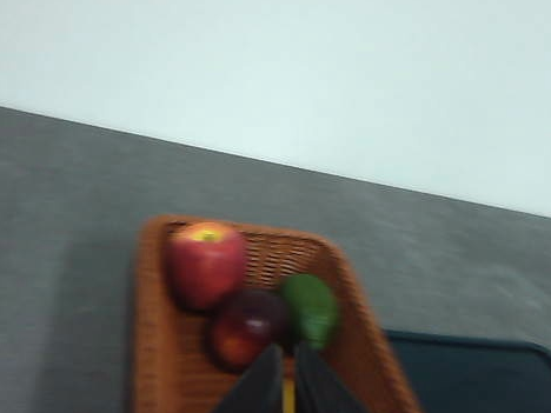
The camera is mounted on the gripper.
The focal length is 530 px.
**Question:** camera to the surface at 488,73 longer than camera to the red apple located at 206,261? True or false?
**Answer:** true

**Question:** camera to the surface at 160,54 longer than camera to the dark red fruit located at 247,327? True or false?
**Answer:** true

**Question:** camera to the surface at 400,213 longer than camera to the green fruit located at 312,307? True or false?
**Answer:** true

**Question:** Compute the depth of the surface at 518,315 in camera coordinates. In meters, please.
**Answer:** The depth is 0.644 m.

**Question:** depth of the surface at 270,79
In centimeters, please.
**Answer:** About 74.3 cm.

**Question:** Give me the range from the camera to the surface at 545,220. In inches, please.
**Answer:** It's 37.6 in away.

